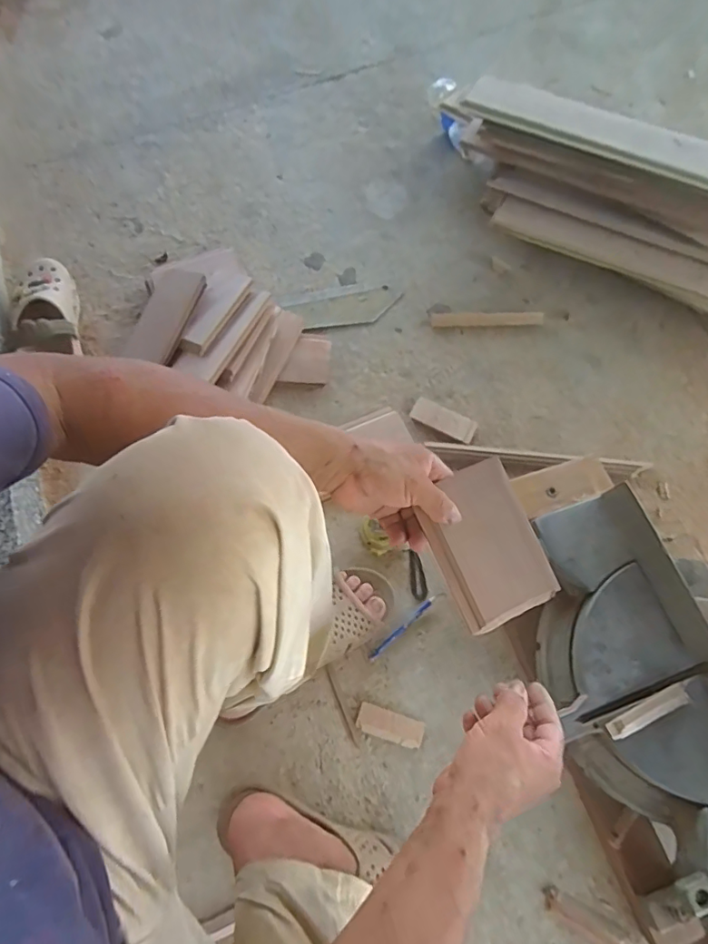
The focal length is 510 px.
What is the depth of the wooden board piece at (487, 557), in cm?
49.6
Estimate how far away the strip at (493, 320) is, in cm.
87.9
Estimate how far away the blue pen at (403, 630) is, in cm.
69.6
